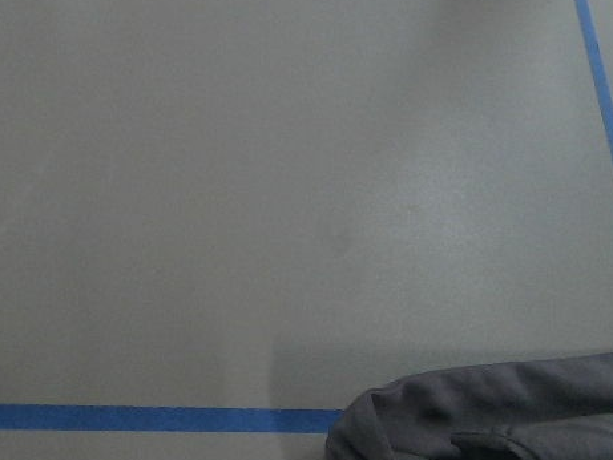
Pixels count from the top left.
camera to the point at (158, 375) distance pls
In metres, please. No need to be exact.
0.27 metres
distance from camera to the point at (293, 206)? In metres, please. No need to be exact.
0.31 metres
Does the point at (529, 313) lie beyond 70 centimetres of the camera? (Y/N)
N
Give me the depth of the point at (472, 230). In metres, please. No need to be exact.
0.33 metres
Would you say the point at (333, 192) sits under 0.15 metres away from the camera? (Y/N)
N
